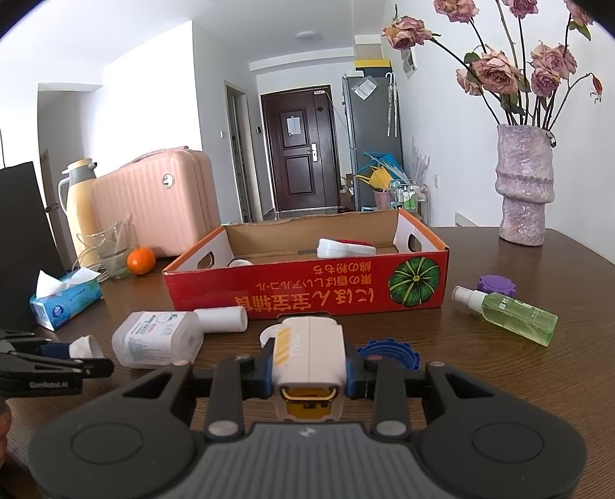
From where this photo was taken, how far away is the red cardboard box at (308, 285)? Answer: The red cardboard box at (308, 285) sits about 303 mm away.
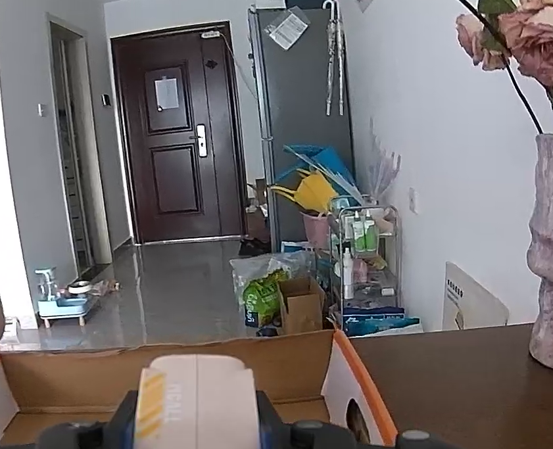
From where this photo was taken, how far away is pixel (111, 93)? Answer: Pixel (111, 93) sits about 4513 mm away.
